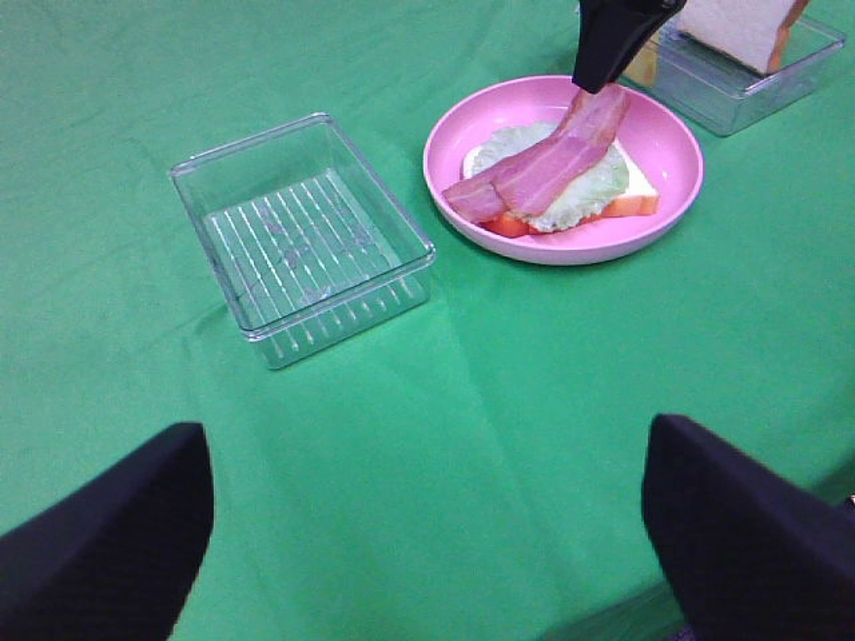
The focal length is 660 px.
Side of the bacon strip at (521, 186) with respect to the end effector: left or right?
Right
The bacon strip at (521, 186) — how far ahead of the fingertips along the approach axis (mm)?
382 millimeters
